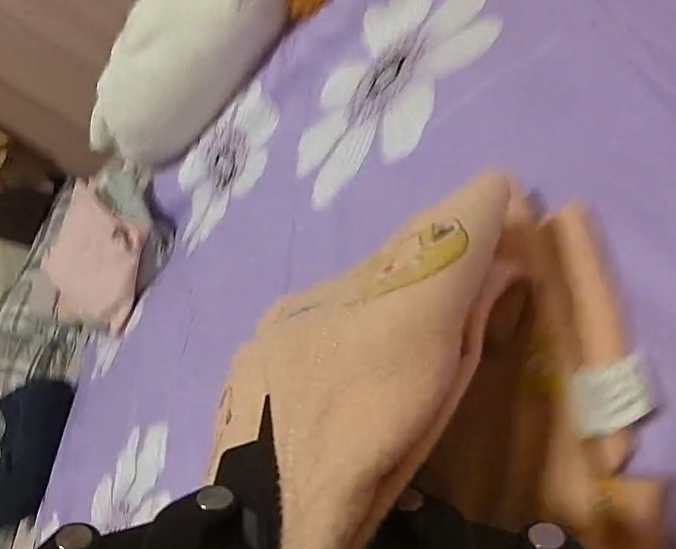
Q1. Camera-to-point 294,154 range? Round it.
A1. about 0.45 m

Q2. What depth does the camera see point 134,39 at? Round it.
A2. about 0.52 m

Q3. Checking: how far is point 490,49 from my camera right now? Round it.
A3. about 0.27 m

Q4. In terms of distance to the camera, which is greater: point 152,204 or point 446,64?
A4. point 152,204

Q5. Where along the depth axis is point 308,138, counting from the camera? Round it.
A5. about 0.44 m

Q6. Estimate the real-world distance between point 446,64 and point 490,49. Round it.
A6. about 0.04 m

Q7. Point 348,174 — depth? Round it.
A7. about 0.34 m

